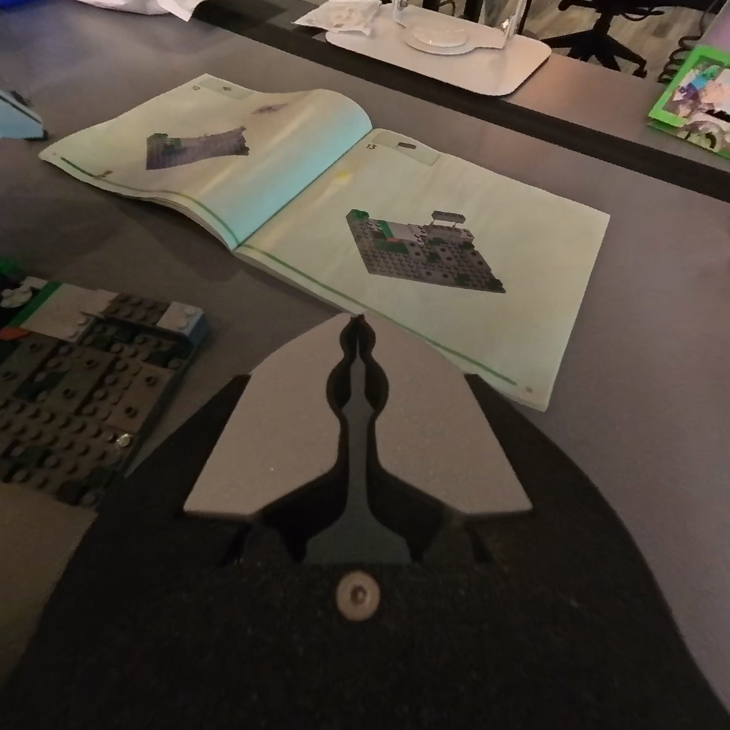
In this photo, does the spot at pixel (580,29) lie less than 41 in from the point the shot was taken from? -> no
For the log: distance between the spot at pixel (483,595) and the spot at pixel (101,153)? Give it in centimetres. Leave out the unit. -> 36.1
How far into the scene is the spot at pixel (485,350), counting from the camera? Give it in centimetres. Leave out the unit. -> 19.7
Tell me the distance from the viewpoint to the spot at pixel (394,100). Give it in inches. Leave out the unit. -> 12.9
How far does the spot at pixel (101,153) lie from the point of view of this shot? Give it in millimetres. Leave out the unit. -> 265
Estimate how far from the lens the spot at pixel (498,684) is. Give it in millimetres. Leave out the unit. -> 45
